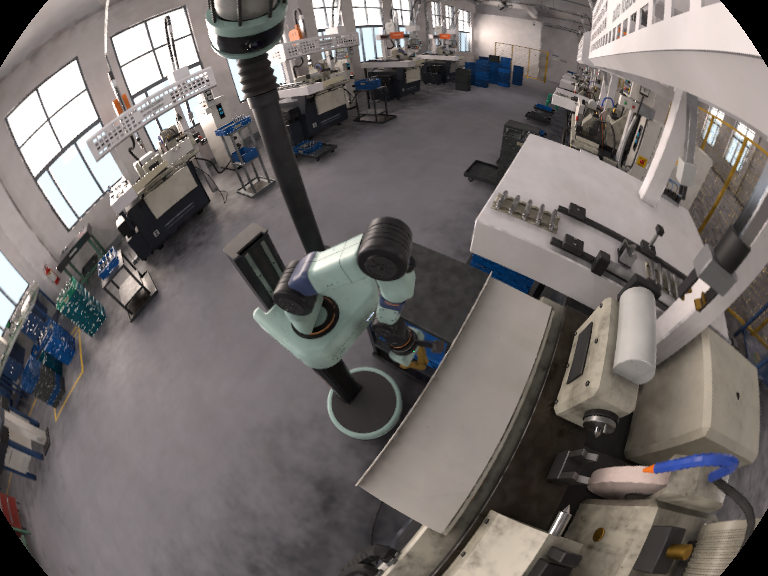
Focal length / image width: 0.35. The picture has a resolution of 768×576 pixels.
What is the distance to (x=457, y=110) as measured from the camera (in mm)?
4965

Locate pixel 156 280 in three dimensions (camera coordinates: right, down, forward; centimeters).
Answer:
(-288.1, -9.5, 251.7)

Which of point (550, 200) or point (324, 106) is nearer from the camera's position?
point (550, 200)

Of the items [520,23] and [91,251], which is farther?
[520,23]

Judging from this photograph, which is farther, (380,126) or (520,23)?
(520,23)

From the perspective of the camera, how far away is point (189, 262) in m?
2.62

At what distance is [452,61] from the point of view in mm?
6642

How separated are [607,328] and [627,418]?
1.666 ft

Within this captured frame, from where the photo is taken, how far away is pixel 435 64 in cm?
670.1

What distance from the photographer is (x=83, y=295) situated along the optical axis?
187.6cm

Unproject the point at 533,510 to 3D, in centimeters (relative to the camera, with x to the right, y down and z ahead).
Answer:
(37.4, 55.7, 42.7)

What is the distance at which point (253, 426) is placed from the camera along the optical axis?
1492 millimetres

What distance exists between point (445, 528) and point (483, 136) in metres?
4.97

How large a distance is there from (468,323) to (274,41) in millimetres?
818

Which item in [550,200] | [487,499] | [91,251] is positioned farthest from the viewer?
[91,251]

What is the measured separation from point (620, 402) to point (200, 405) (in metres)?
2.37

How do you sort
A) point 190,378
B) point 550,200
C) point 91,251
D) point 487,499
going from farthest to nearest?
point 91,251
point 190,378
point 550,200
point 487,499

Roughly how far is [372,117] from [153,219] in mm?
4491

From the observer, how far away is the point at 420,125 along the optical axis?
170.94 inches

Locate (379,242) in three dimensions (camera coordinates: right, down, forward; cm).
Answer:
(-0.6, -5.8, 33.5)

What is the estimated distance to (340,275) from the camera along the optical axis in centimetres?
40.2

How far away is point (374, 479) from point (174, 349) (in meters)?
2.36

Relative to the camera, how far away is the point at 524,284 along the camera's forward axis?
1.49 metres
